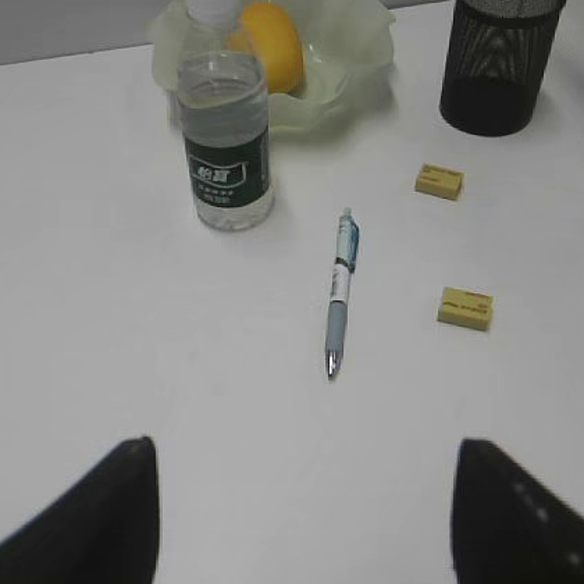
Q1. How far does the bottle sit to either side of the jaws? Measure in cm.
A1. left: 5

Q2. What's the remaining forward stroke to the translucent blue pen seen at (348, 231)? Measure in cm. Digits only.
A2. 38

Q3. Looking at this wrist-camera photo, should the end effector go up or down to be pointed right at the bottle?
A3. up

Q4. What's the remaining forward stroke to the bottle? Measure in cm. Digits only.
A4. 34

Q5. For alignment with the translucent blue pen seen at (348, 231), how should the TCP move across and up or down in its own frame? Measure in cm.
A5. right: 4, down: 5

